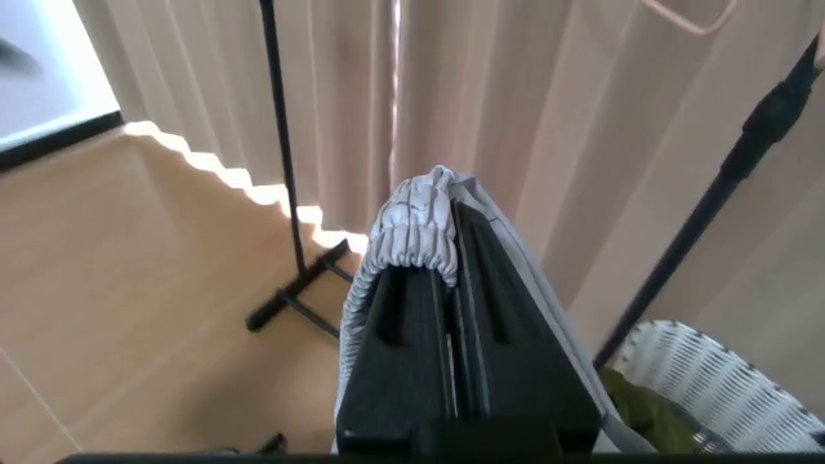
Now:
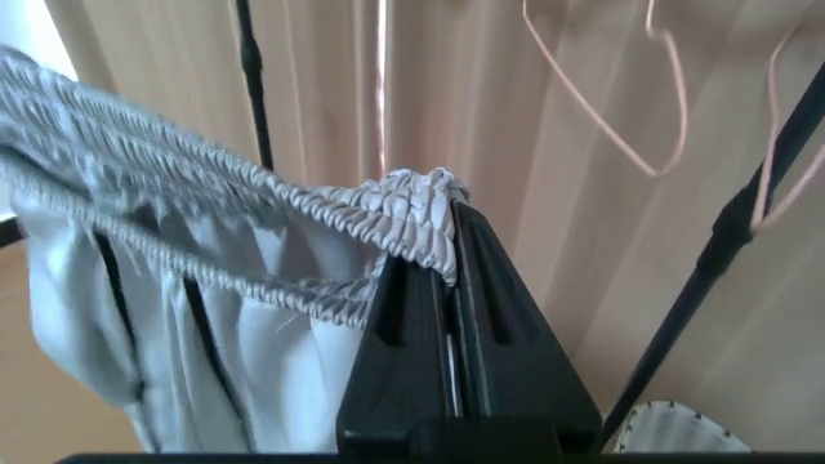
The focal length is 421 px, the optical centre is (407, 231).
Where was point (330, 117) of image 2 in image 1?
[343, 34]
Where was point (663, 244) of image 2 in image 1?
[678, 166]
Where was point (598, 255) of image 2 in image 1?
[611, 180]
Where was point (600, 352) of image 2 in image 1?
[604, 282]
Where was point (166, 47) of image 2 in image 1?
out of view
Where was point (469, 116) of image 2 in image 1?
[489, 29]
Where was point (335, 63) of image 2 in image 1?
out of view
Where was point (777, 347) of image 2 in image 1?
[781, 273]
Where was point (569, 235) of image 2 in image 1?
[583, 159]
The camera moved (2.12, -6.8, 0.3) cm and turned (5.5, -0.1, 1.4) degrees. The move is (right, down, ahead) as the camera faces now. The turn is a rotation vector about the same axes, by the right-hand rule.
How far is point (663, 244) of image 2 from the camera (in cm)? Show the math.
In image 1: (678, 166)
Lens distortion: small
With the camera's turn undone = (678, 166) rotated by (-5.5, 0.1, -1.4) degrees = (675, 200)
Disparity in y = 200 - 244 = -44 px
Pixels from centre = 200 - 231 = -31 px
Depth = (focal length * move down - pixels from centre * move ahead) / disparity = (421 * (-6.8) - (-31) * 0.3) / (-44) = (-2862.8 - (-9.3)) / (-44) = -2853.5 / (-44) = 64.9 cm
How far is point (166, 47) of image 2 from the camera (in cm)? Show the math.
In image 1: out of view, so can't triangulate
Depth by eye ≈ 87.7 cm
